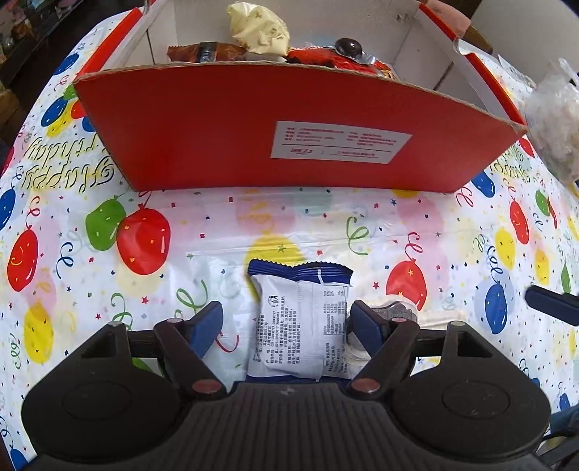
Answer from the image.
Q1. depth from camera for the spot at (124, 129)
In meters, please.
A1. 0.115 m

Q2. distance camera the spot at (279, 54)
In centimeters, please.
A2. 20.2 cm

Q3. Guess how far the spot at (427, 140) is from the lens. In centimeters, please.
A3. 14.3 cm

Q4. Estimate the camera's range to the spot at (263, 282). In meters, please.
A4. 0.158 m

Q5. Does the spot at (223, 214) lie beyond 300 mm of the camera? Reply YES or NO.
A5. NO

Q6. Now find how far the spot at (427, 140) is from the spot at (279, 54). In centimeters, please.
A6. 15.2 cm

